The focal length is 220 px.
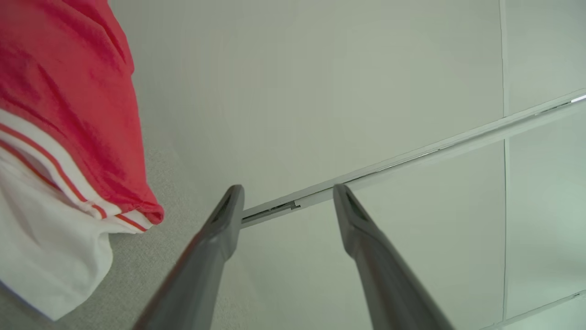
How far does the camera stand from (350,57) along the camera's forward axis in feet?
2.06

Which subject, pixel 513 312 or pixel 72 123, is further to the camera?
pixel 513 312

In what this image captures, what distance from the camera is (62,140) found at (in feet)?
0.46

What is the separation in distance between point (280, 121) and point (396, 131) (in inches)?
14.29

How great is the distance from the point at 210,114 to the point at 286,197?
0.36 meters

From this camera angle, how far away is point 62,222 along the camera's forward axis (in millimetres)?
131

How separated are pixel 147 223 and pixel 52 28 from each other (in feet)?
0.55

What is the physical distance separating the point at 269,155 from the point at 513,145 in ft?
2.67

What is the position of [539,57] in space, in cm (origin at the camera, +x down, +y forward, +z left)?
(-35.2, 64.4, -74.0)

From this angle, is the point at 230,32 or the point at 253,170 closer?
the point at 230,32

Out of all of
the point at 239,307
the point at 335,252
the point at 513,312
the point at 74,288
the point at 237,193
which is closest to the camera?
the point at 237,193

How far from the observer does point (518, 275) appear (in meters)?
0.93

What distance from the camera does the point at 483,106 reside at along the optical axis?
0.69 metres

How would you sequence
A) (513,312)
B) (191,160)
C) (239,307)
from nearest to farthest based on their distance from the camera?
(239,307), (191,160), (513,312)

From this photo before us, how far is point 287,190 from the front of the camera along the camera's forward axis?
76.4cm

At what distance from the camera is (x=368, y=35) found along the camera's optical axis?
61.0cm

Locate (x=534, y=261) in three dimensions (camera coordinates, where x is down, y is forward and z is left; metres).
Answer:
(0.373, 0.907, -1.013)

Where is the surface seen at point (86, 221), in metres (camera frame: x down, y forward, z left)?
(0.031, 0.141, 0.136)

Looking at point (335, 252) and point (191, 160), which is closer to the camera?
point (191, 160)

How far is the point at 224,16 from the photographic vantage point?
22.63 inches

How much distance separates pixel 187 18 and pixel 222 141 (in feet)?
1.09

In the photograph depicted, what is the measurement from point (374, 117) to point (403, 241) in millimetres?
490

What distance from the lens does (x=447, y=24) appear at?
0.60m
